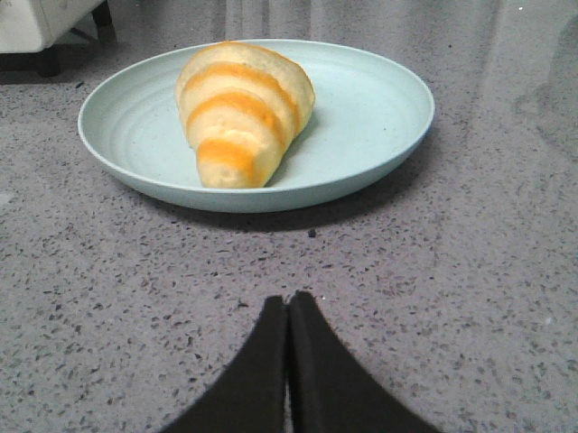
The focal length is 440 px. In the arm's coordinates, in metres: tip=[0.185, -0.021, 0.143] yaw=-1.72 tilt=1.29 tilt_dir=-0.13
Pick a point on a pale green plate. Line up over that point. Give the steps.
Pale green plate: at (380, 118)
Where the gripper would land: (302, 403)
Offset right in the picture ≈ 0.057 m
Offset up in the picture ≈ 0.185 m
Picture right, in the arm's axes = (cos(yaw), sin(yaw)) = (cos(-1.72), sin(-1.72)) = (-0.149, -0.989)
Picture up, in the arm's axes = (-sin(yaw), cos(yaw)) = (0.989, -0.149)
Move = offset right × picture right + offset up × picture up = 0.057 × (-0.149, -0.989) + 0.185 × (0.989, -0.149) = (0.174, -0.084) m
Target = tip + move = (0.185, -0.021) + (0.174, -0.084) = (0.359, -0.105) m
Distance to move = √(0.174² + (-0.084)²) = 0.193 m
Lined up to begin with (within 0.02 m)? 0.193 ≥ 0.02, so no
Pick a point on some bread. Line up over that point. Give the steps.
Bread: at (241, 110)
Where the gripper would land: (302, 403)
Offset right in the picture ≈ -0.024 m
Offset up in the picture ≈ 0.134 m
Picture right, in the arm's axes = (cos(yaw), sin(yaw)) = (cos(-1.72), sin(-1.72)) = (-0.149, -0.989)
Picture up, in the arm's axes = (-sin(yaw), cos(yaw)) = (0.989, -0.149)
Move = offset right × picture right + offset up × picture up = -0.024 × (-0.149, -0.989) + 0.134 × (0.989, -0.149) = (0.136, 0.004) m
Target = tip + move = (0.185, -0.021) + (0.136, 0.004) = (0.321, -0.017) m
Distance to move = √(0.136² + 0.004²) = 0.136 m
Lined up to begin with (within 0.02 m)? 0.136 ≥ 0.02, so no
